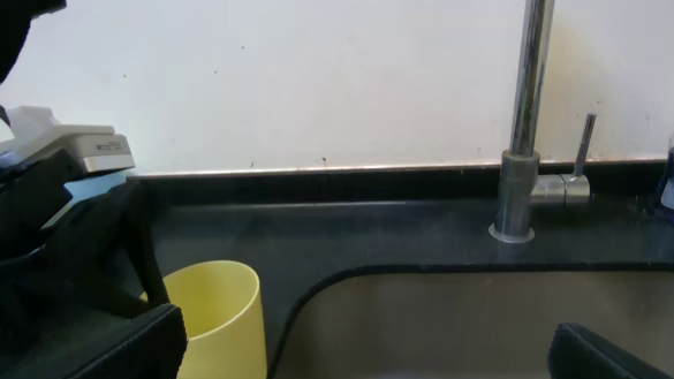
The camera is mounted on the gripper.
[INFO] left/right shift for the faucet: right by 0.158m
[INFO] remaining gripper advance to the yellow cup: 0.139m
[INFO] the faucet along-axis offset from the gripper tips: 0.275m
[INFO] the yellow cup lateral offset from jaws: left by 0.114m
